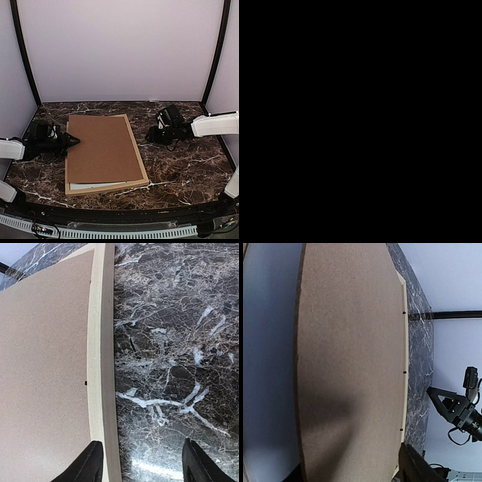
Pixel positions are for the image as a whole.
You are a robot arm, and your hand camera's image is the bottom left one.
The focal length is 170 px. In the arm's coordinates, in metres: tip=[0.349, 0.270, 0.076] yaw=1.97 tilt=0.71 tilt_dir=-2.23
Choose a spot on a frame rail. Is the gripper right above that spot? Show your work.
Frame rail: pixel (103, 342)
Spot straight below the gripper: (169, 427)
Error right in the image ~ -0.062 m
Error up in the image ~ 0.084 m
Image right, in the arm's axes = (cos(yaw), sin(yaw)) = (cos(1.97), sin(1.97)) = (-0.389, 0.921)
Image up, in the arm's axes = (-sin(yaw), cos(yaw)) = (-0.921, -0.389)
Move = error right * image right + error up * image up = -0.062 * (-0.389, 0.921) + 0.084 * (-0.921, -0.389) = (-0.053, -0.090) m
Goal = tip + move = (0.349, 0.270) + (-0.053, -0.090) = (0.296, 0.180) m
Distance to move = sqrt((-0.053)**2 + (-0.090)**2) = 0.104 m
Lined up (within 0.02 m)? 0.104 >= 0.02, so no
